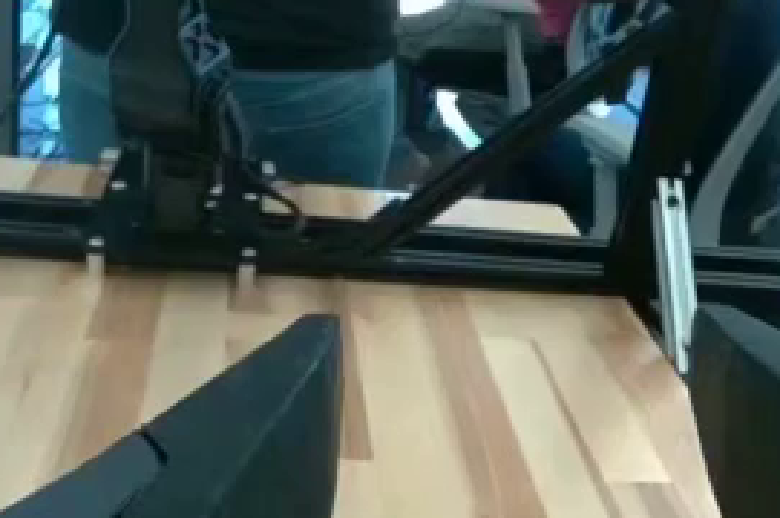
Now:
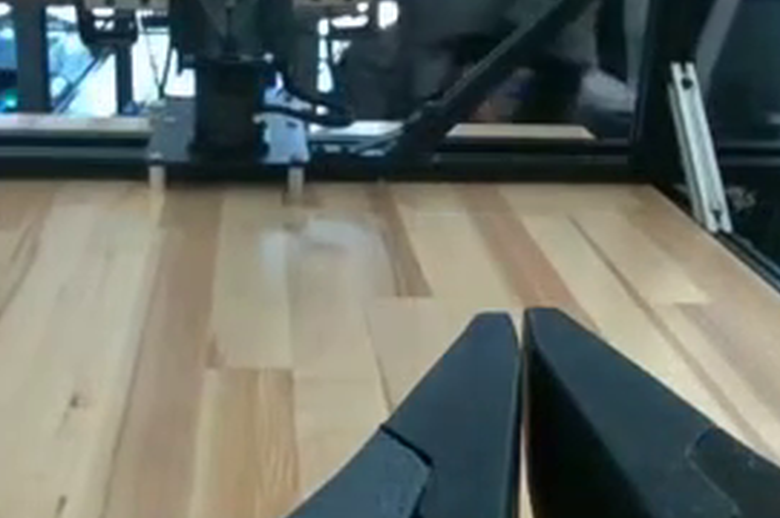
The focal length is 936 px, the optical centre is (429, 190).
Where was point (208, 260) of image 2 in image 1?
[133, 392]
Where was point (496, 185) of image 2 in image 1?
[461, 290]
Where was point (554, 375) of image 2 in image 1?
on the gripper
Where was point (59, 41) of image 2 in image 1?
[34, 11]
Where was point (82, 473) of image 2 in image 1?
out of view
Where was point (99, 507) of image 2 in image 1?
out of view
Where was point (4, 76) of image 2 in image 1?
out of view
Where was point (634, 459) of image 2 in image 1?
on the gripper
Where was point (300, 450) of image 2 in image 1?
out of view
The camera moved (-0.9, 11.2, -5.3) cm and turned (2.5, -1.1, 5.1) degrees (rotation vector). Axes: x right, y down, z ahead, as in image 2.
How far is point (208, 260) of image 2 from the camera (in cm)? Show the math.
Match in image 1: (133, 392)
Lens distortion: small
Corrected for the turn = (133, 392) rotated by (-2.5, 1.1, -5.1) degrees = (170, 459)
Disparity in y = 459 - 260 = 199 px
Pixels from centre = 459 - 190 = 269 px
Depth = (focal length × move down - pixels from centre × move ahead) / disparity = (936 × 11.2 - 269 × (-5.3)) / 199 = (10483.2 - (-1425.7)) / 199 = 11908.9 / 199 = 59.8 cm
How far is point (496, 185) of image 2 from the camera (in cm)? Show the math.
Match in image 1: (461, 290)
Lens distortion: small
Corrected for the turn = (461, 290) rotated by (-2.5, 1.1, -5.1) degrees = (490, 328)
Disparity in y = 328 - 185 = 143 px
Pixels from centre = 328 - 190 = 138 px
Depth = (focal length × move down - pixels from centre × move ahead) / disparity = (936 × 11.2 - 138 × (-5.3)) / 143 = (10483.2 - (-731.4)) / 143 = 11214.6 / 143 = 78.4 cm
